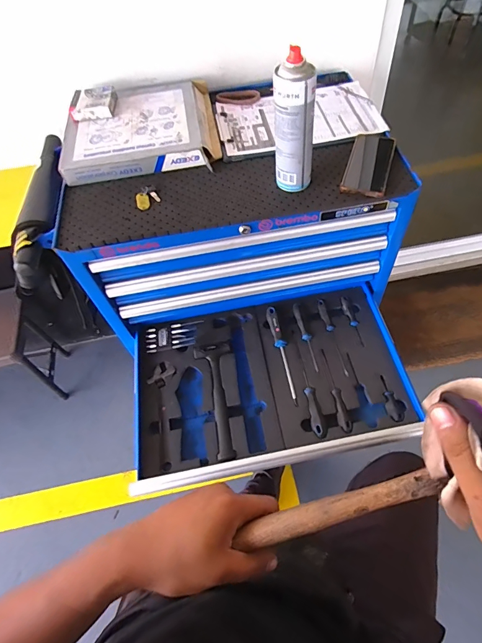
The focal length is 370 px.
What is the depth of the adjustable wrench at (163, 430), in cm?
82.0
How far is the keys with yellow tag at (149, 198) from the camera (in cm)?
71.3
